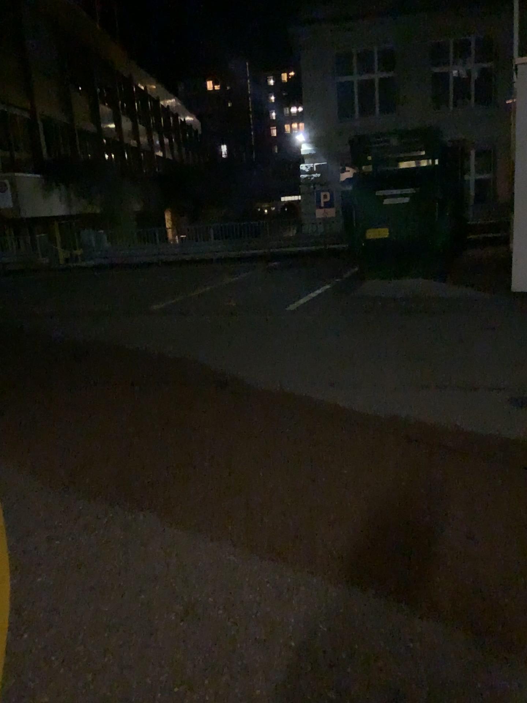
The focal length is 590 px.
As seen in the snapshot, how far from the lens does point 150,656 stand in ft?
6.68

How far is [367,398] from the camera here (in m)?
4.77

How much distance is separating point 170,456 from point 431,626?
6.88 feet

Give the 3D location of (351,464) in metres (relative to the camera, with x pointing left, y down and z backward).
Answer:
(-0.54, 0.73, -3.55)

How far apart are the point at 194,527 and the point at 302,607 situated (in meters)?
0.81

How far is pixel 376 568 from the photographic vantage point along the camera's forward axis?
8.07ft

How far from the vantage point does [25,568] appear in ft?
8.57

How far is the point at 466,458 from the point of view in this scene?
3.52 metres

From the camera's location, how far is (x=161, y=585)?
2.45m

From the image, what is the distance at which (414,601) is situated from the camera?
7.35 ft

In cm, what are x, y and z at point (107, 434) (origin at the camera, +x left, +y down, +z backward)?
(113, 65, -425)

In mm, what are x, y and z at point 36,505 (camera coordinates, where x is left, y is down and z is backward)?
(1244, 886, -3215)

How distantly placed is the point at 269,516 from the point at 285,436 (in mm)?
1104

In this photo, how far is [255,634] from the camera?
83.4 inches

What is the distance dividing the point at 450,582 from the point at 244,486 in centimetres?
130

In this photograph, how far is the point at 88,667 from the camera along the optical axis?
200 cm

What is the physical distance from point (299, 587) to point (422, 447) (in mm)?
1654
